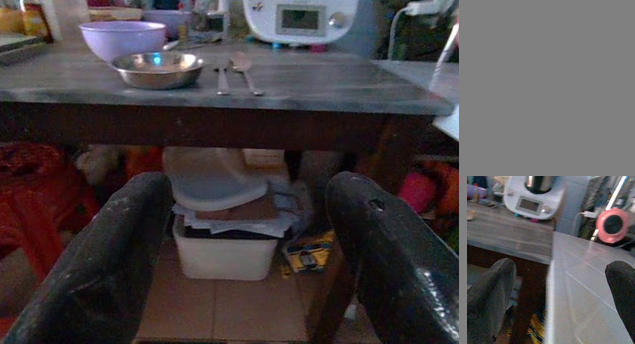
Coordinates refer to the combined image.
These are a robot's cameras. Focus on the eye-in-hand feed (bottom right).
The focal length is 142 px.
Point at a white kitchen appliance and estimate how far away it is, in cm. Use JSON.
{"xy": [533, 197], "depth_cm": 69.7}
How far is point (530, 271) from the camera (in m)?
0.38
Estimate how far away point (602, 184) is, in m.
0.77
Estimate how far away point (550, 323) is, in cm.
17.4
